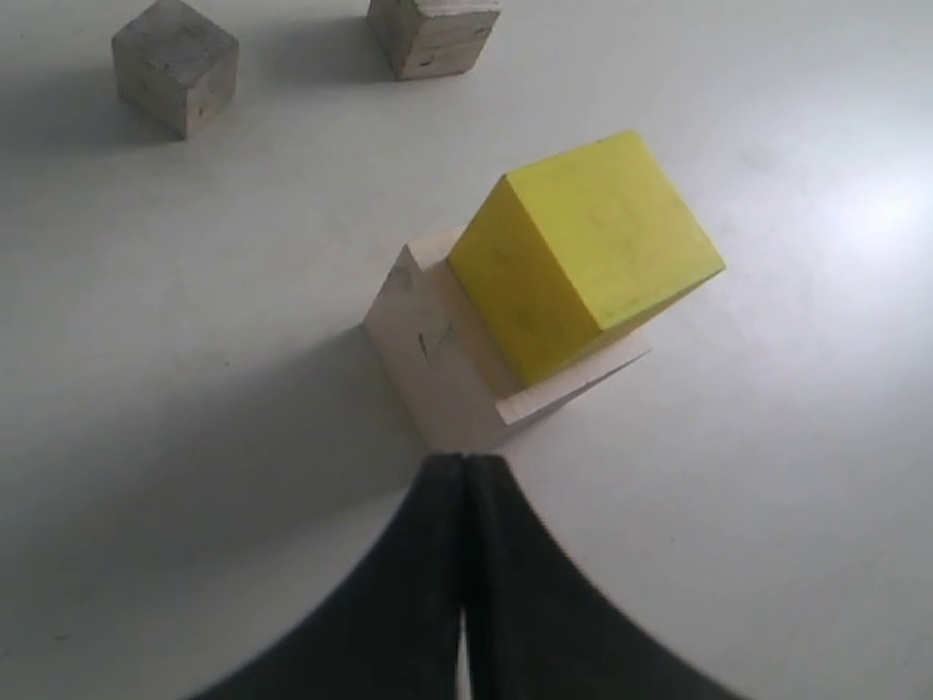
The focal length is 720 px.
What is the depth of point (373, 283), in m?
0.356
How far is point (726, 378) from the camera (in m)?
0.407
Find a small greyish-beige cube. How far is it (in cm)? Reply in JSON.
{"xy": [172, 57], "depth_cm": 32.4}
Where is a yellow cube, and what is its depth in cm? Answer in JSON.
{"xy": [585, 241], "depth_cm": 23.0}
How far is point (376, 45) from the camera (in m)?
0.420
